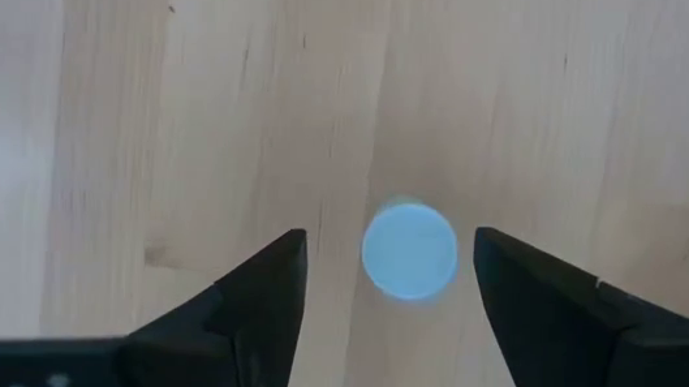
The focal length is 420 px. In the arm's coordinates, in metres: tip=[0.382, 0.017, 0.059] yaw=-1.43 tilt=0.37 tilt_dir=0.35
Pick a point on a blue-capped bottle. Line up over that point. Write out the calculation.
Blue-capped bottle: at (410, 252)
Going straight down, the gripper lands at: (391, 251)
Offset right in the image ≈ 0.005 m
Offset up in the image ≈ -0.001 m
Image right, in the arm's axes = (cos(yaw), sin(yaw)) = (cos(-1.43), sin(-1.43)) = (0.140, -0.990)
Image up, in the arm's axes = (-sin(yaw), cos(yaw)) = (0.990, 0.140)
Move = offset right * image right + offset up * image up = 0.005 * (0.140, -0.990) + (-0.001) * (0.990, 0.140) = (0.000, -0.005) m
Target = tip + move = (0.382, 0.017) + (0.000, -0.005) = (0.382, 0.012) m
Length of the move = sqrt(0.000^2 + (-0.005)^2) = 0.005 m
Lined up to begin with (within 0.02 m)? 0.005 < 0.02, so yes
